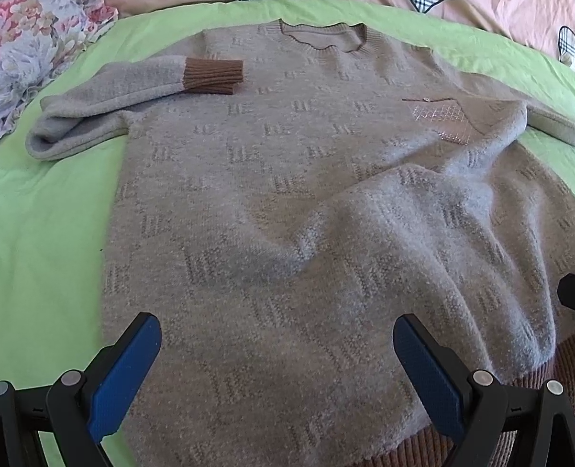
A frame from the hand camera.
(1) Can you tell how far the grey knit sweater near [282, 178] is from the camera?
Solution: About 245 mm
(2) the depth at the spot at [176, 260]?
Solution: About 188 mm
(3) Give me the direct distance from the grey knit sweater near [282, 178] to the spot at [176, 260].
Solution: About 111 mm
(4) Please compare the spot at [428, 96] and the spot at [33, 230] and say which is nearer to the camera.
Solution: The spot at [33, 230]
